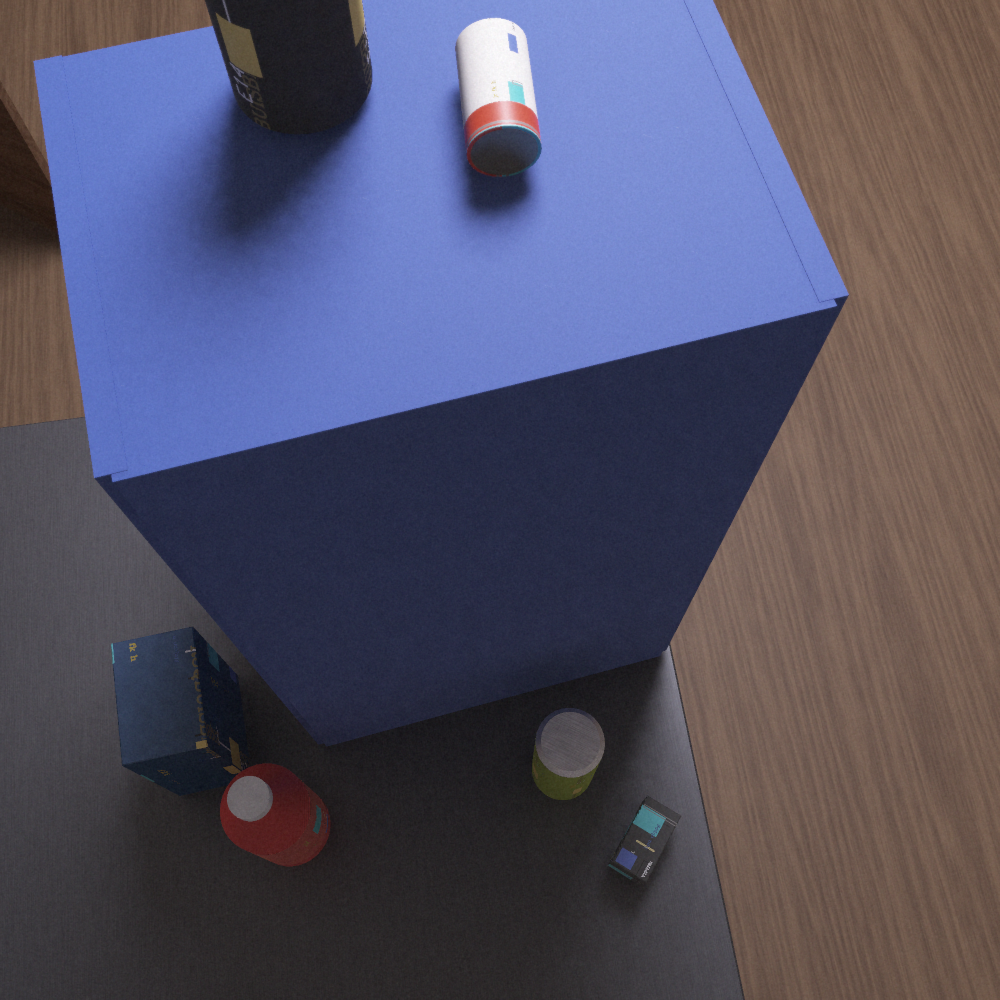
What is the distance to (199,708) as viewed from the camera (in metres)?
0.836

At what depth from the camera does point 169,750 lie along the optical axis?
2.702ft

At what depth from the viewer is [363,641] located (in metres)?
0.730

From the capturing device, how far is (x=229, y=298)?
0.478 metres

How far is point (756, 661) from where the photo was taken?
64.26 inches

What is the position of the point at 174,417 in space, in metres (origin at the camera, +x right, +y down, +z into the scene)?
(-0.133, -0.034, 0.456)

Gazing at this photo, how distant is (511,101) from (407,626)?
1.181 feet

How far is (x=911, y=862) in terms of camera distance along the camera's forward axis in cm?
152.4

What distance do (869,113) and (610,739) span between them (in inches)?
58.79

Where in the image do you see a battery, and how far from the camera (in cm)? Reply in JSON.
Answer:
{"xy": [497, 98], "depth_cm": 47.8}

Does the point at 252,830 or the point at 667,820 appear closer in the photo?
the point at 252,830

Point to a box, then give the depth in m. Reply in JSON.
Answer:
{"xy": [179, 712], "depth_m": 0.834}

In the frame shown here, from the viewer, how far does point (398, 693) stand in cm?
88.0

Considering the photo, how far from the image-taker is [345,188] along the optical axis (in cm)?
50.0

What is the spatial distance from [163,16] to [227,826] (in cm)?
178.6

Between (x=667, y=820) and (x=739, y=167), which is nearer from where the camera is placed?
(x=739, y=167)

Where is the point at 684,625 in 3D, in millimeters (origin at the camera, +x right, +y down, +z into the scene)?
(273, 186, 1654)

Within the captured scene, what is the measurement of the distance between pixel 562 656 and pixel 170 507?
492 mm

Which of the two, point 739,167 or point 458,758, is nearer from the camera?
point 739,167
